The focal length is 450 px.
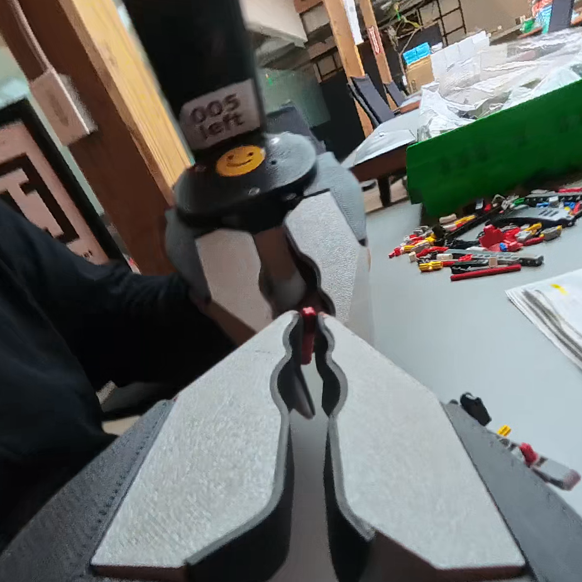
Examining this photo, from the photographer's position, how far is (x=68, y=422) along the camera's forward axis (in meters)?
0.33

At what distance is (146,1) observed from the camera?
7.32 inches

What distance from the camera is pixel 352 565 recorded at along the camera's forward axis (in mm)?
67

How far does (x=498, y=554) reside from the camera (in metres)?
0.06

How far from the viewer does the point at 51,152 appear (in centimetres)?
80.6

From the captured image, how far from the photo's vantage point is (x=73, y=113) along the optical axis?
95.5 centimetres

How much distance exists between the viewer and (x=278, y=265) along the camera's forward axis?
237 millimetres

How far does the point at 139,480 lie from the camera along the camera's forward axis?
0.242ft

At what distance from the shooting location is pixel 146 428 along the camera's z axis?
0.09 m
